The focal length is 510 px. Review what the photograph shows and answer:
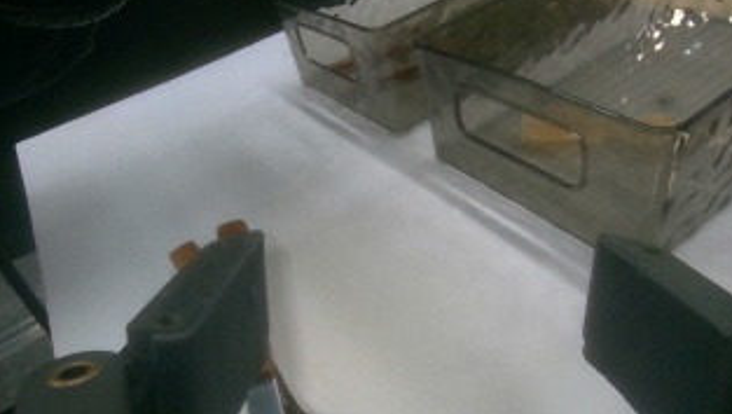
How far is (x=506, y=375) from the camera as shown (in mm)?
201

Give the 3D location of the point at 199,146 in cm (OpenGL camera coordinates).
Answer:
(-13.2, 4.8, -41.0)

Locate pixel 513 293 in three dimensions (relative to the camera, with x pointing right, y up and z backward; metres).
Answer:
(0.068, -0.040, -0.232)

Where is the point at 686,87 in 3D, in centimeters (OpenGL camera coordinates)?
(20.5, 7.6, -32.1)

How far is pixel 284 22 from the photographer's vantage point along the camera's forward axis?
419 mm

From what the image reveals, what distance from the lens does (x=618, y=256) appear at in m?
0.087

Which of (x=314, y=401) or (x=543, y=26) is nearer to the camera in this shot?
(x=314, y=401)

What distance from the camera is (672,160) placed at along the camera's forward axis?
0.605ft

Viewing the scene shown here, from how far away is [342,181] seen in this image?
33.2 centimetres

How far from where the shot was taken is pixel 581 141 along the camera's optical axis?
210 millimetres

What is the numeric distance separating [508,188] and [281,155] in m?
0.172

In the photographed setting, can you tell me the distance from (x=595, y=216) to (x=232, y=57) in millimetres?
433

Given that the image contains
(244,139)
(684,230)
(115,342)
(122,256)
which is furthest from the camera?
(244,139)

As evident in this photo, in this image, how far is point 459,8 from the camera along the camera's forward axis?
1.084 feet

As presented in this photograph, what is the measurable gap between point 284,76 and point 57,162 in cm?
21.0

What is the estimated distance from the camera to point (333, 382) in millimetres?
217

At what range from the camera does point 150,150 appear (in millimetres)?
424

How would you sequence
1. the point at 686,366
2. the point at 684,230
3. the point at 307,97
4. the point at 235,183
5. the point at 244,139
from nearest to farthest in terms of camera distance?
1. the point at 686,366
2. the point at 684,230
3. the point at 235,183
4. the point at 244,139
5. the point at 307,97

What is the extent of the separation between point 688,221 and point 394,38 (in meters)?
0.192

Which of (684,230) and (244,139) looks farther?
(244,139)

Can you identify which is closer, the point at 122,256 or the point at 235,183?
the point at 122,256

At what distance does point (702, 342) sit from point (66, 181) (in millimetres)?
454

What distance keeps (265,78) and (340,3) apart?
3.85 inches
